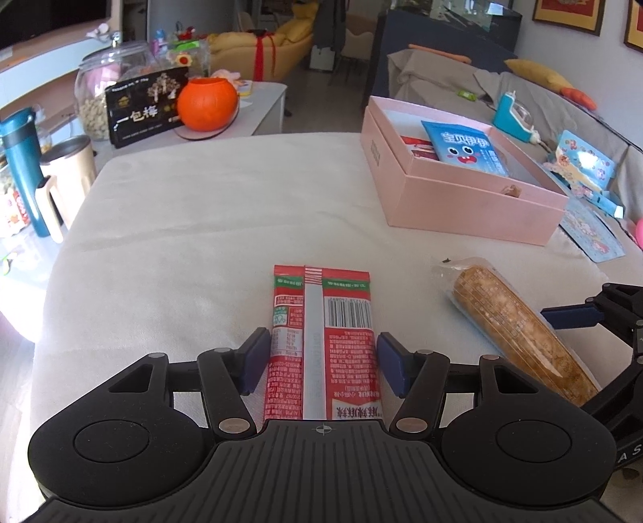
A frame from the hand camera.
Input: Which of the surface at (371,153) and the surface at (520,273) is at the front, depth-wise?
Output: The surface at (520,273)
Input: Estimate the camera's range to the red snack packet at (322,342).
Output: 159 mm
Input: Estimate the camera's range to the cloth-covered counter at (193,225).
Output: 227 mm
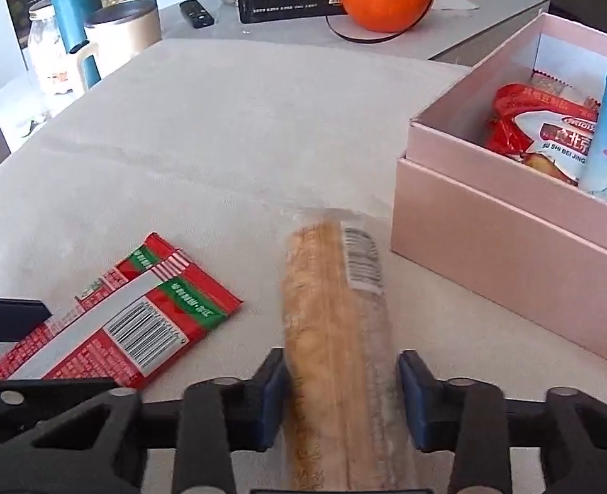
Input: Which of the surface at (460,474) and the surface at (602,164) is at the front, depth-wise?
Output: The surface at (460,474)
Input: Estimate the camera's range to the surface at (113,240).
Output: 228 mm
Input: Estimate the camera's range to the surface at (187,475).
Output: 62 mm
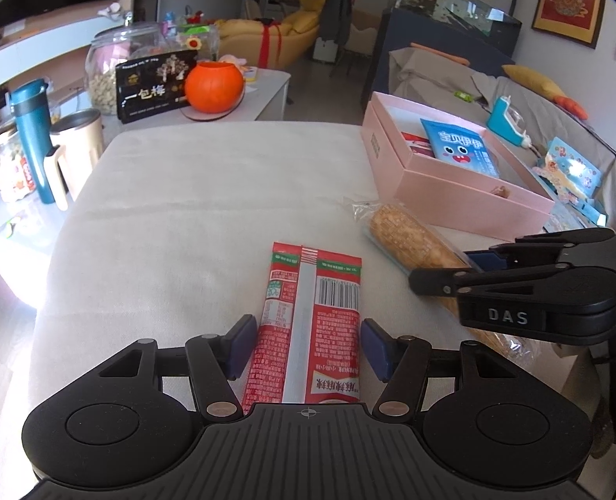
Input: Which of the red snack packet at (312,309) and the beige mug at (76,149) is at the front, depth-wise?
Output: The red snack packet
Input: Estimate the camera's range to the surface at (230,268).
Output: 192 mm
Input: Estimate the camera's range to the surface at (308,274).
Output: 190 mm
